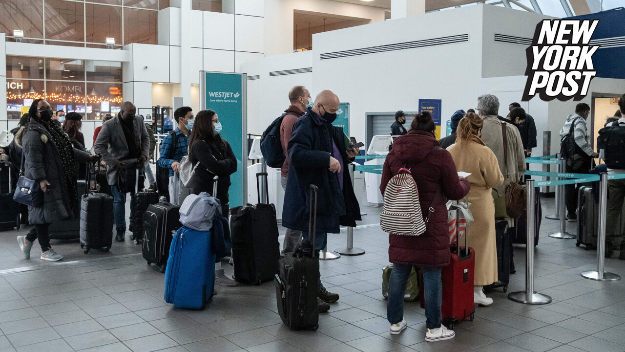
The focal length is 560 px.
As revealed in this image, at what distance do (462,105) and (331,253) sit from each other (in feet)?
25.4

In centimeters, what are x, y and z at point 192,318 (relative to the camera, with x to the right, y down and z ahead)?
(-87, 103, 407)

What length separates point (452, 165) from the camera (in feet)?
11.4

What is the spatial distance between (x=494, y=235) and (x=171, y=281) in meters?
2.51

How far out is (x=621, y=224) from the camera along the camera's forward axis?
6.18 metres

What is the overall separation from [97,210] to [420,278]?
142 inches

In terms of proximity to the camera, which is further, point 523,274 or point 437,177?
point 523,274

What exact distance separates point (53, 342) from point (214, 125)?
2386mm

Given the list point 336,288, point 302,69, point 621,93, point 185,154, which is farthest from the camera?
point 302,69

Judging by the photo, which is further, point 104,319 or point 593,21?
point 593,21

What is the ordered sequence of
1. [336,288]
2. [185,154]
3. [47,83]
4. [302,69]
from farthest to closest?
[47,83]
[302,69]
[185,154]
[336,288]

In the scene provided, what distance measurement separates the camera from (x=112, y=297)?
4555 mm

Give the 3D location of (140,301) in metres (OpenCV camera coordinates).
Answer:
(-1.36, 0.99, 4.46)

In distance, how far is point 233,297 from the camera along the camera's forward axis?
4590 millimetres

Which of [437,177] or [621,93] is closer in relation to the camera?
[437,177]

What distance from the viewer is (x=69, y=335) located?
3711 mm

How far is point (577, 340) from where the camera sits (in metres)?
3.63

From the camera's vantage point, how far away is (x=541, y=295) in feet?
15.0

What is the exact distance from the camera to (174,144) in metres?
5.93

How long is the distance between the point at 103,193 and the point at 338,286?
10.8ft

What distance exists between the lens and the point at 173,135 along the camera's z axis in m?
5.93

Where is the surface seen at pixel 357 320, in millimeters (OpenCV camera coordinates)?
(321, 1030, 4016)

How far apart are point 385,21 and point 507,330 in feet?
38.1
